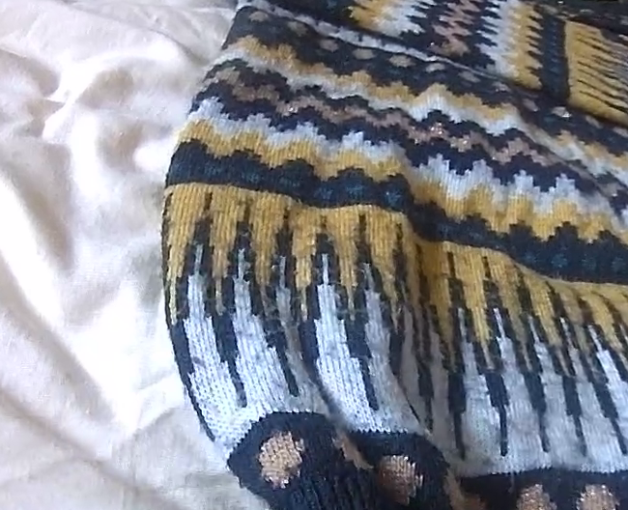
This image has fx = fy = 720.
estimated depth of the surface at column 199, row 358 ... 15.5 centimetres
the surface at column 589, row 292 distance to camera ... 22.6 centimetres
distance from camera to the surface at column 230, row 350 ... 15.7 centimetres
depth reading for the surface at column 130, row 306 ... 17.3 centimetres
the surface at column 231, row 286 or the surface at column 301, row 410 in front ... the surface at column 301, row 410
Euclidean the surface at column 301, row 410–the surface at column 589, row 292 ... 12.6 centimetres
